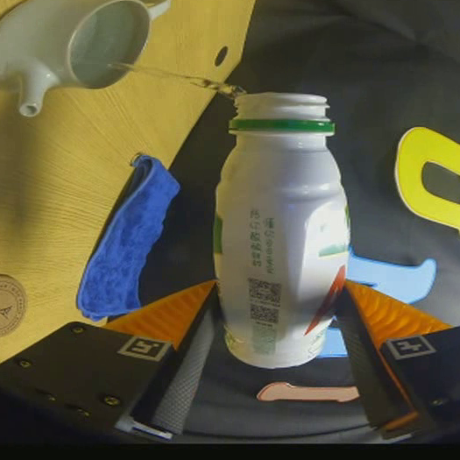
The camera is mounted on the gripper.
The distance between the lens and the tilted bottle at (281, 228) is 9.7 centimeters.
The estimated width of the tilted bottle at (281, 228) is 5.2 centimeters.
